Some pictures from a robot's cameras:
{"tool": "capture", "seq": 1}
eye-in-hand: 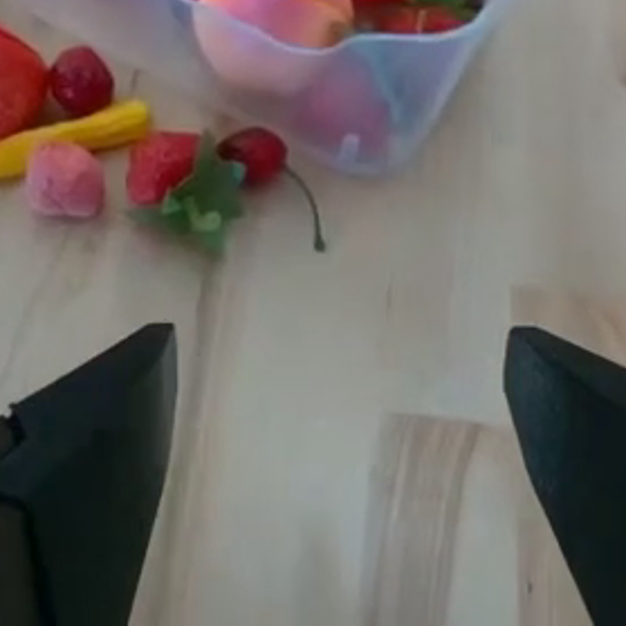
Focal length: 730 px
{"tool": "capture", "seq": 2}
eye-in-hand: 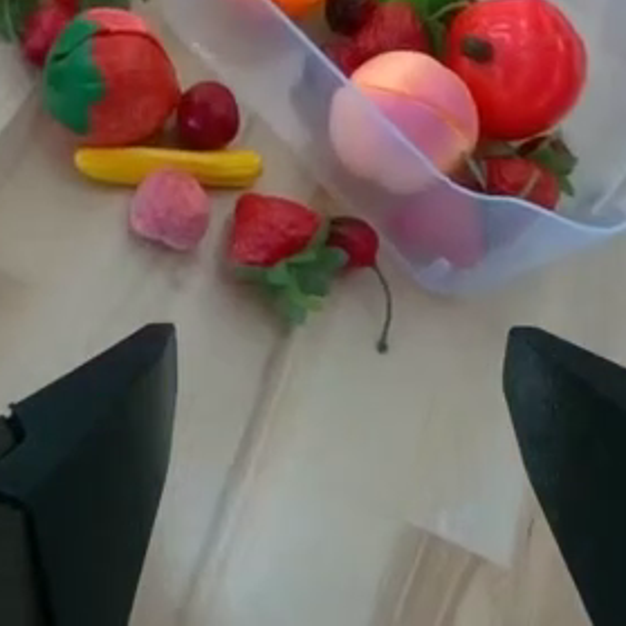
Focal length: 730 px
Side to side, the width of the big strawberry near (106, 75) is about 4.4 cm.
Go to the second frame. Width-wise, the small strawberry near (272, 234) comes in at 2.9 cm.
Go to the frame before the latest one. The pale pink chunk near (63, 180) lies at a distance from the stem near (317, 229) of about 8.5 cm.
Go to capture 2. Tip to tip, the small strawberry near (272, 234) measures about 4.3 cm.
